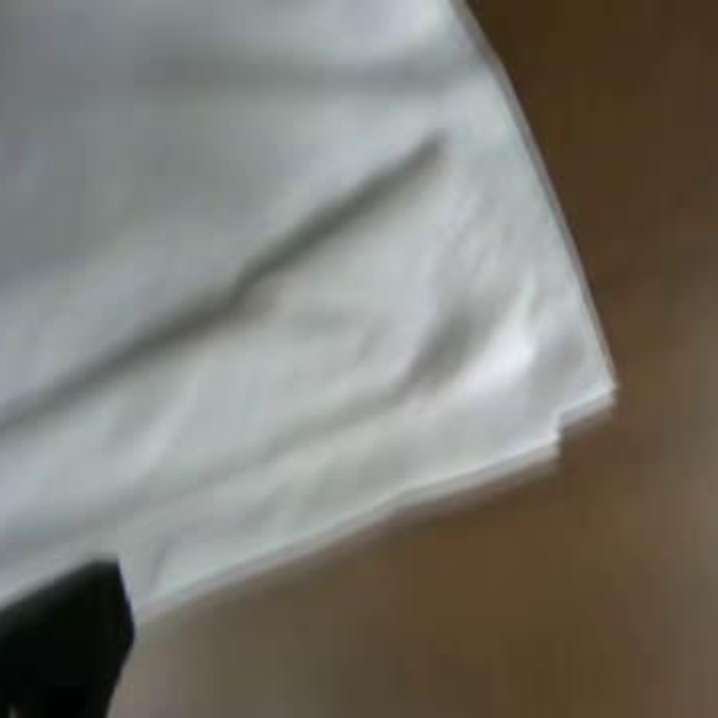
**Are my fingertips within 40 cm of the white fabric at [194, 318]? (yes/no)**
Yes.

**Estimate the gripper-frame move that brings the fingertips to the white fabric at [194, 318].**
9.8 cm to the left, 2.4 cm down and 17.5 cm forward.

